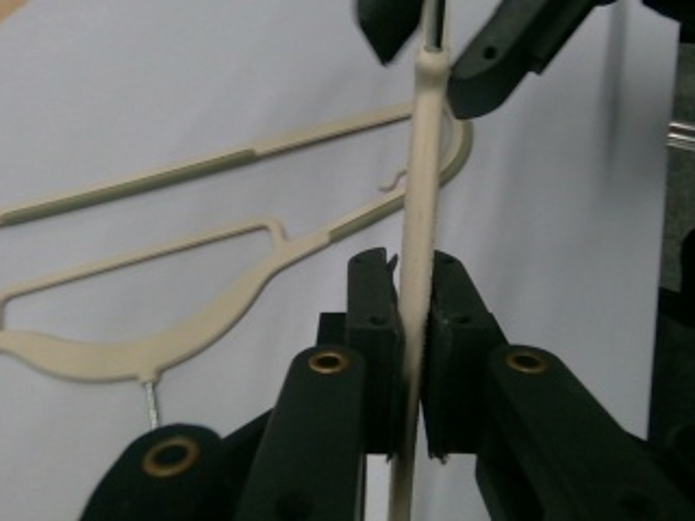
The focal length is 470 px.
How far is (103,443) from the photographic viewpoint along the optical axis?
0.206 metres

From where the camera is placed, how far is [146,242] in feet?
0.857

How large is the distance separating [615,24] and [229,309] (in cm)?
33.8

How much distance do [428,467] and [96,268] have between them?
19.5cm

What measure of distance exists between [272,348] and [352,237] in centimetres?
7.3

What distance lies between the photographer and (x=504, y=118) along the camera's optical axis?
0.971 ft

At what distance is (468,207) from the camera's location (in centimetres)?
26.2

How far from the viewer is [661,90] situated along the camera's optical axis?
301 mm

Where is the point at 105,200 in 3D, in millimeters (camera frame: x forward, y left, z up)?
(277, 142, 35)

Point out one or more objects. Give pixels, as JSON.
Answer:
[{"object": "cream hanger", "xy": [418, 270]}]

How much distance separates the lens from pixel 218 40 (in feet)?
1.164

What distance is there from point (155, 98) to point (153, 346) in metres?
0.184

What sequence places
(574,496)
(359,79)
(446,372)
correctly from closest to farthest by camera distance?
(574,496) → (446,372) → (359,79)

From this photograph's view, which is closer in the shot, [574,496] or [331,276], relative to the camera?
[574,496]

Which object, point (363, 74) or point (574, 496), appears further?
point (363, 74)

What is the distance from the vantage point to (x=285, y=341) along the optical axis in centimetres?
22.7

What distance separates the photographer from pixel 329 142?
0.964ft

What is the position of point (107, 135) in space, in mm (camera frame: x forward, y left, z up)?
(307, 156, 81)
